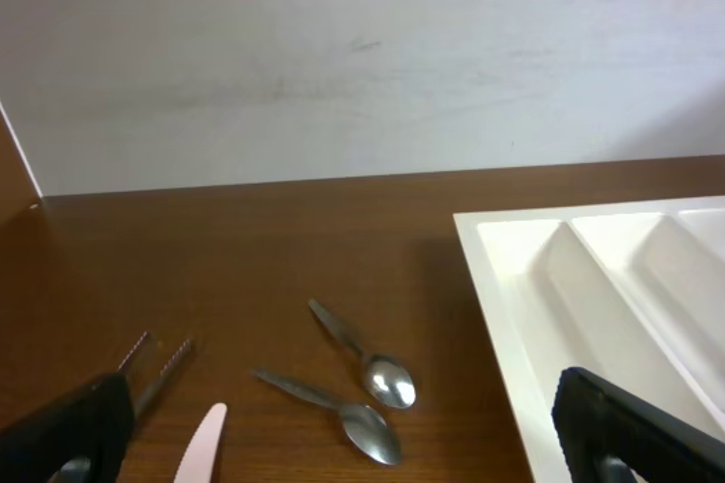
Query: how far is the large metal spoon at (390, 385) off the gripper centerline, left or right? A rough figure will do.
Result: Right: 29 millimeters.
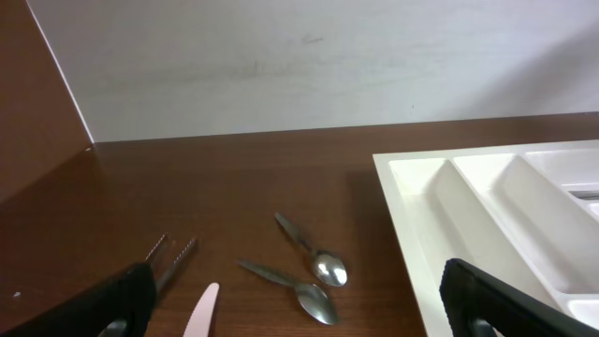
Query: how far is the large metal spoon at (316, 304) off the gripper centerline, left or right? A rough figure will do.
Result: Right: 15 millimeters.
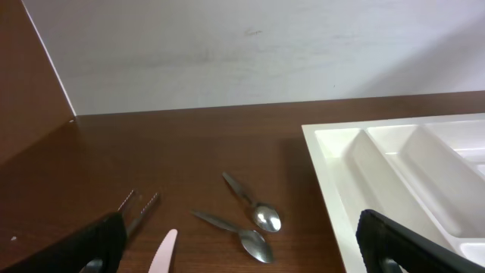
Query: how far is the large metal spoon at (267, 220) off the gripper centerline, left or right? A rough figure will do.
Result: Right: 29 millimeters.
